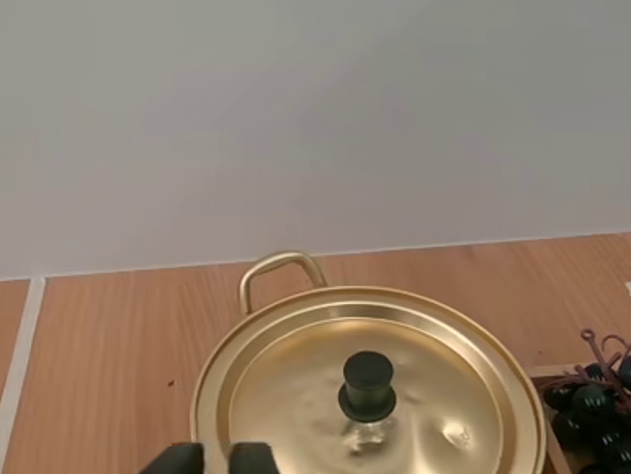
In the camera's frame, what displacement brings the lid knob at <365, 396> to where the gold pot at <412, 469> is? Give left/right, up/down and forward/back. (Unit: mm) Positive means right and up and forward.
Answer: [20, -32, -7]
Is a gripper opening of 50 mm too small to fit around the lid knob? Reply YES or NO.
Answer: NO
